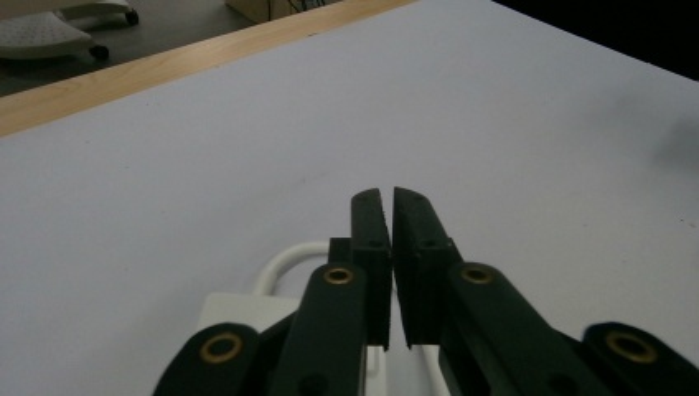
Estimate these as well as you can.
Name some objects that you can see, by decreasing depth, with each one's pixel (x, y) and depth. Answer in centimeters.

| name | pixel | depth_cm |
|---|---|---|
| white chair base | [40, 35] | 130.5 |
| white power strip | [258, 312] | 16.4 |

